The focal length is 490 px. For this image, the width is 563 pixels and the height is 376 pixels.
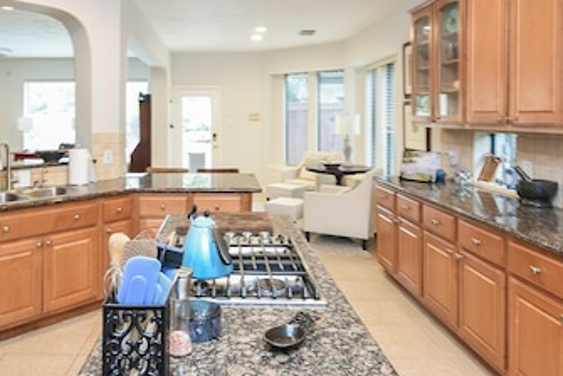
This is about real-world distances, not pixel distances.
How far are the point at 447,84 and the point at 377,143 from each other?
2.81 meters

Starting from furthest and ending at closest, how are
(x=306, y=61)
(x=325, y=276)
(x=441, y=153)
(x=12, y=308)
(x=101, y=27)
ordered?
1. (x=306, y=61)
2. (x=441, y=153)
3. (x=101, y=27)
4. (x=12, y=308)
5. (x=325, y=276)

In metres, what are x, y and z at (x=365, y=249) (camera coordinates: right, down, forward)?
(0.88, 0.63, 5.65)

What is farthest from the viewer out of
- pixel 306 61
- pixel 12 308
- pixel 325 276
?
pixel 306 61

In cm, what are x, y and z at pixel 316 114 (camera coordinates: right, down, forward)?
(55, -125, 816)

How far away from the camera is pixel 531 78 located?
2849 mm

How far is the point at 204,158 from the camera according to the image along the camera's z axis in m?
8.89

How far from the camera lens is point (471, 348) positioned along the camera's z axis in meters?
3.16

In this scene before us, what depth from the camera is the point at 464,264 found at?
3121 mm

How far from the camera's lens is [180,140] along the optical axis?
877 cm

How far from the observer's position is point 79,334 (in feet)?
10.6

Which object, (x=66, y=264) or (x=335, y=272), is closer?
(x=66, y=264)

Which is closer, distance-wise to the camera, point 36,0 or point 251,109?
point 36,0

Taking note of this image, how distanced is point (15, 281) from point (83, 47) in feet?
6.19

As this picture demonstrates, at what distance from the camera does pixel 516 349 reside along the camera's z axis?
2672 millimetres

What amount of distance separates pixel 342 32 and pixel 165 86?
9.38ft

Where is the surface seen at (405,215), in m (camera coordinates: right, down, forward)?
(0.92, 0.18, 3.98)

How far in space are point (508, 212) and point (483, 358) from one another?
820 mm

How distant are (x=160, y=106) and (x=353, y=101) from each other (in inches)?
119

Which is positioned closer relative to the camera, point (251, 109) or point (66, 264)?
point (66, 264)

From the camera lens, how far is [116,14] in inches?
151

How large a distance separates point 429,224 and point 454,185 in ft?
2.46

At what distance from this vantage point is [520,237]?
253 cm
